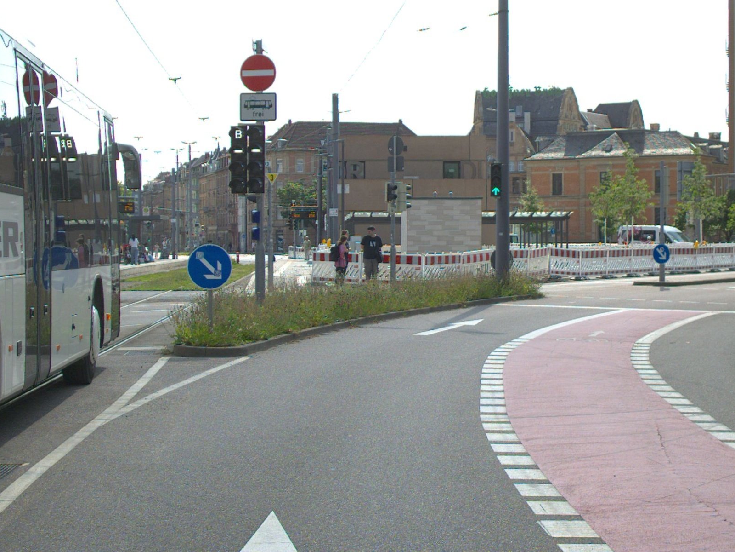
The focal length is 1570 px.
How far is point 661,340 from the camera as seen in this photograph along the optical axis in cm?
2501

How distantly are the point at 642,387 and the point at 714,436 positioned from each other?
14.1 ft

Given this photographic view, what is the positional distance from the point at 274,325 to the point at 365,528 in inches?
515

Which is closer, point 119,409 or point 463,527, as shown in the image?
point 463,527

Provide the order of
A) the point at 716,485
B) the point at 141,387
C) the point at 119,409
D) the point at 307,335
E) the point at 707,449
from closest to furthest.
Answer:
the point at 716,485 < the point at 707,449 < the point at 119,409 < the point at 141,387 < the point at 307,335

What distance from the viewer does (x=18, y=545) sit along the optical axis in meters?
7.85

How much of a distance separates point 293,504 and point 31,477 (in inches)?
74.8

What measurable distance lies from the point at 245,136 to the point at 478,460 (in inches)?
560

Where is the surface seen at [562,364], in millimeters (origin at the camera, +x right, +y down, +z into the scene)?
(2478, 1106, 19979)

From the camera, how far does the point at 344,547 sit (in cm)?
798

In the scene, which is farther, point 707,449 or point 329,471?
point 707,449

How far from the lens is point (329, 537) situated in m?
8.20

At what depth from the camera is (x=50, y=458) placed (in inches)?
435

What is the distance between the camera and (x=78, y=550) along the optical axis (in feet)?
25.6

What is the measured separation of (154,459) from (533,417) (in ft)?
14.3

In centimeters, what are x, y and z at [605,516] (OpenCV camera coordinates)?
(136, 136, 901)

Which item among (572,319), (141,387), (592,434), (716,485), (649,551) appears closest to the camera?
(649,551)

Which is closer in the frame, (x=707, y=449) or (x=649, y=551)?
(x=649, y=551)

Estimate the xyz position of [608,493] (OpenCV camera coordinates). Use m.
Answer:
(1.51, 1.36, 9.89)

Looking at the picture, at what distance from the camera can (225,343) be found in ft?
67.2

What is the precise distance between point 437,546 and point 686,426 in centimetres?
627

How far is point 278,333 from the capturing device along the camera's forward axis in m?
21.8

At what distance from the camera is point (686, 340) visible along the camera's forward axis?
24.9 meters
